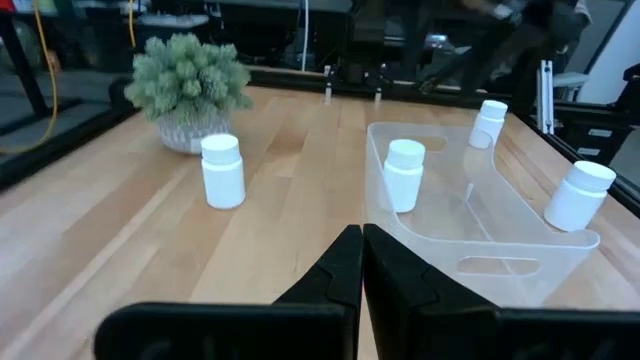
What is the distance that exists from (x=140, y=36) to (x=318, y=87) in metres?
1.82

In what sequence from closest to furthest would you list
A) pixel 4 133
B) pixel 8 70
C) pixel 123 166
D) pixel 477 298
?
pixel 477 298
pixel 123 166
pixel 4 133
pixel 8 70

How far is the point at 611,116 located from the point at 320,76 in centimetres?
64.7

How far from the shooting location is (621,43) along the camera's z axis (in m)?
1.59

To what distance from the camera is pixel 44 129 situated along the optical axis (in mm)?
2587

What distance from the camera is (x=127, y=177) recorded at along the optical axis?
38.7 cm

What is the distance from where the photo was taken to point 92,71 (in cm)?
389.6

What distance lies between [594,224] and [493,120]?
0.674 ft

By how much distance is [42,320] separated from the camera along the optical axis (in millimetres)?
226

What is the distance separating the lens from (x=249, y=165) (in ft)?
1.43

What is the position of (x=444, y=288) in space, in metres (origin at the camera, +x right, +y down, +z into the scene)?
(0.024, 0.021, 0.063)

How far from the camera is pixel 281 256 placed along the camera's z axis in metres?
0.30

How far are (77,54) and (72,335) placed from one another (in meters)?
4.79

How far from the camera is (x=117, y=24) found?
6.822 feet

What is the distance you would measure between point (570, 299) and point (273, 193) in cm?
30.9

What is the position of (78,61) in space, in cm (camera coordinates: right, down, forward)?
(-292.9, -145.4, 382.9)

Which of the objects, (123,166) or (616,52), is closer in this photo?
(123,166)

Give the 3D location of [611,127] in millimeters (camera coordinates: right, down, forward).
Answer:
(629, -120, 695)

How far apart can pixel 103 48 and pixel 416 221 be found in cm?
461.5

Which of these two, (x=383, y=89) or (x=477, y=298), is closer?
(x=477, y=298)

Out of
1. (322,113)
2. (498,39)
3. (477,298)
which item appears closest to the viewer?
(477,298)

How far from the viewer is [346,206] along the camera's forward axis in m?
0.37

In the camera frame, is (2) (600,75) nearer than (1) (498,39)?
No
